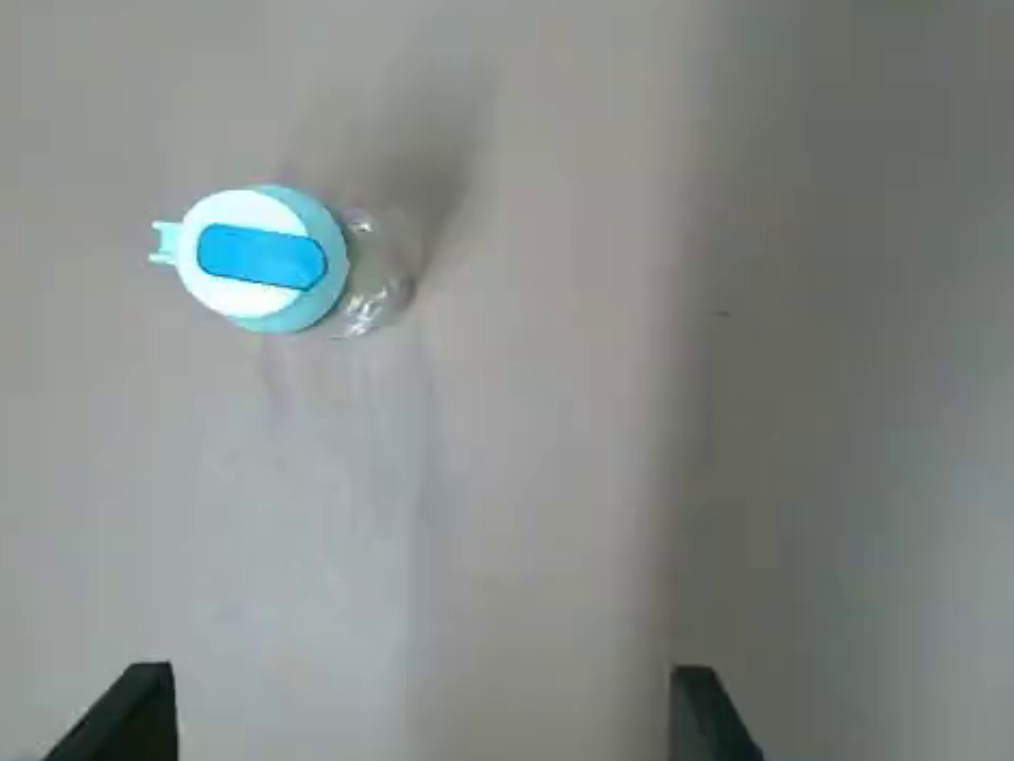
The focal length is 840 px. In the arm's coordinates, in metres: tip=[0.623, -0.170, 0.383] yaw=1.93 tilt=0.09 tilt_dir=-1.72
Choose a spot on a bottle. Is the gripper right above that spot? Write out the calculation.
Bottle: pixel (269, 256)
Spot straight below the gripper: (515, 434)
Gap right in the image ≈ -0.093 m
Gap up in the image ≈ 0.097 m
Image right, in the arm's axes = (cos(yaw), sin(yaw)) = (cos(1.93), sin(1.93)) = (-0.352, 0.936)
Image up, in the arm's axes = (-sin(yaw), cos(yaw)) = (-0.936, -0.352)
Move = gap right · image right + gap up · image up = -0.093 · (-0.352, 0.936) + 0.097 · (-0.936, -0.352) = (-0.058, -0.121) m
Target = tip + move = (0.623, -0.170) + (-0.058, -0.121) = (0.565, -0.291) m
Distance to move = √((-0.058)² + (-0.121)²) = 0.134 m
Lined up (within 0.02 m)? 0.134 ≥ 0.02, so no
